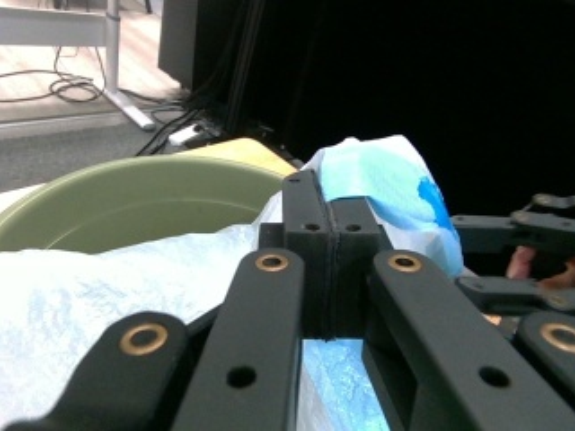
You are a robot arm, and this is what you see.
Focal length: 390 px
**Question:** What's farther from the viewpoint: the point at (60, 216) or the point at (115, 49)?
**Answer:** The point at (115, 49)

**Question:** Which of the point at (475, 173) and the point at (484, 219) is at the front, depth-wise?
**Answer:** The point at (484, 219)

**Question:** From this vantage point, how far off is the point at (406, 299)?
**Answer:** 0.065 m

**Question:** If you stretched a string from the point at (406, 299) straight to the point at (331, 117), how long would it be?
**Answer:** 1.527 m

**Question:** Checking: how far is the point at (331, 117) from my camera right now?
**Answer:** 1.531 m

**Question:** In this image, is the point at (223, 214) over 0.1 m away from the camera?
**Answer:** Yes

